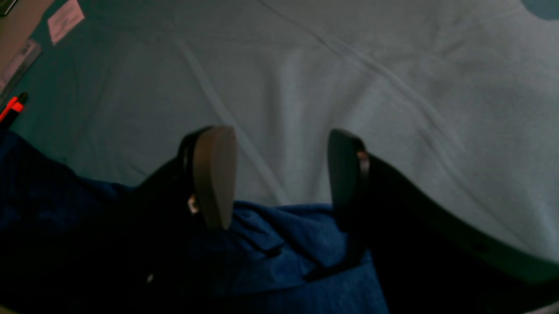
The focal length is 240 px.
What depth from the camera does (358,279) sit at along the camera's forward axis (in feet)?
0.577

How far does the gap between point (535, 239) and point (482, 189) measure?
0.150 feet

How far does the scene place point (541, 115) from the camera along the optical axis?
0.641 feet

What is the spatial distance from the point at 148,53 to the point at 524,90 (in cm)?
40.1

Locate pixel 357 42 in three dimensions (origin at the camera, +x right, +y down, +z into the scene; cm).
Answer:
(8.2, -12.1, 25.1)

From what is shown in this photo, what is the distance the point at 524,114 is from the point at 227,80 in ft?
0.908

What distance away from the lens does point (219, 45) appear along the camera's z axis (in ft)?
0.935

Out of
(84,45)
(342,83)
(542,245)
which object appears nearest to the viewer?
(542,245)

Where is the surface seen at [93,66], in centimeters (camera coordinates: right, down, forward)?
(-25.0, -12.1, 31.8)

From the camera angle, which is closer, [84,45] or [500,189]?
[500,189]

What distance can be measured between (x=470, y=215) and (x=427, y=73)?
13.2 cm

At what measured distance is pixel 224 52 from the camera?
11.03 inches

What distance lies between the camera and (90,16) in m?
0.357

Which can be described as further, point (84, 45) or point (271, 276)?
point (84, 45)

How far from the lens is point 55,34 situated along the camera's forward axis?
36.1cm

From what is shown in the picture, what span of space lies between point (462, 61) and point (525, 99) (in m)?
0.061

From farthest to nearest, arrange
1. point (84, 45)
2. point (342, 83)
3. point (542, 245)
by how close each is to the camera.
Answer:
point (84, 45), point (342, 83), point (542, 245)

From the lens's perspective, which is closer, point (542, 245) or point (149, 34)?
point (542, 245)

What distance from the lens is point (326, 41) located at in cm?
25.9

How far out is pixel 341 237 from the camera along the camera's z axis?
190mm

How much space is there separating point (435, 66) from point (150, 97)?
1.006 feet

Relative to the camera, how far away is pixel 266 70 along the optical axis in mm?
261

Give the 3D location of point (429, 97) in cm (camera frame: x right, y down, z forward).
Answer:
(13.6, -5.5, 21.9)
